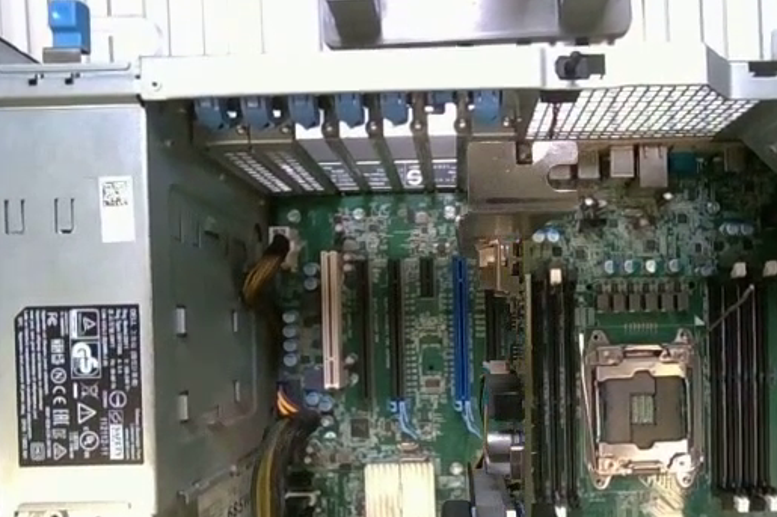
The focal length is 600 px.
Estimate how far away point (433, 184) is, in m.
0.362
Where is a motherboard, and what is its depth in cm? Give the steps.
Location: (634, 317)
Endpoints: (288, 394), (775, 367)
Size in pixels = √((775 − 288)² + (394 − 367)²) = 488 px
True size ≈ 31.0 cm
Depth = focal length × true size / size in pixels = 600 × 31.0 / 488 = 38.1 cm
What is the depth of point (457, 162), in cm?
31.7
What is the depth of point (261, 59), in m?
0.231
